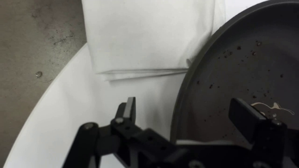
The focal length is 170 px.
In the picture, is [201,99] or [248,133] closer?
[248,133]

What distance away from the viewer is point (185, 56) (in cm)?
21.1

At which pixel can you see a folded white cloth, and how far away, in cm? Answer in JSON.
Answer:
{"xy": [144, 34], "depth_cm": 20.2}

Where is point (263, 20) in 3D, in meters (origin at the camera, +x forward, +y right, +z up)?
(0.214, 0.142, 0.080)

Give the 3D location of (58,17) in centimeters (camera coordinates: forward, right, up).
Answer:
(81.2, -42.9, 31.6)

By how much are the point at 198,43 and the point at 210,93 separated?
68 mm

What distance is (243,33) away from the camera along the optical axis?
22.5 centimetres

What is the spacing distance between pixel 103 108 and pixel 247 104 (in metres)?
0.16

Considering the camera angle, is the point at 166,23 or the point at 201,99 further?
the point at 201,99

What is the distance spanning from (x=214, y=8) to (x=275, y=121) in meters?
0.16

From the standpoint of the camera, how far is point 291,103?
0.26 m

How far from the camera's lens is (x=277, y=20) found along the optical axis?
220 millimetres

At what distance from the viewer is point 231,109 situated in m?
0.16

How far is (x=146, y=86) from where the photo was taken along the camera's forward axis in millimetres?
220

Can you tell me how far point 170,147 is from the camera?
0.09m

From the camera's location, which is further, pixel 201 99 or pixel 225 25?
pixel 201 99

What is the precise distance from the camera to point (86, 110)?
0.21m

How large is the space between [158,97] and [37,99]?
32.47 inches
